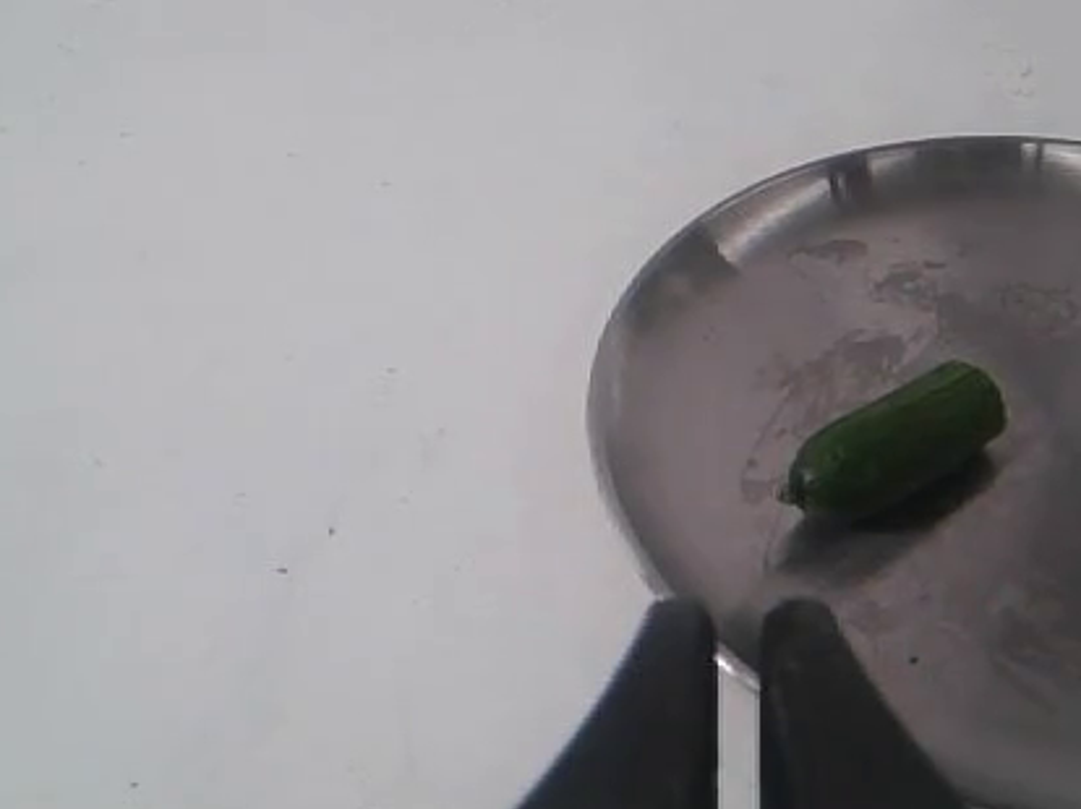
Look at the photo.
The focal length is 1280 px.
Question: Roughly how long would you say the cucumber is in inches?
Answer: 2.5 inches.

Question: What width must the gripper clear to close on the cucumber in inches?
Answer: 1.0 inches.

Question: What's the depth to the cucumber in inches?
Answer: 12.6 inches.

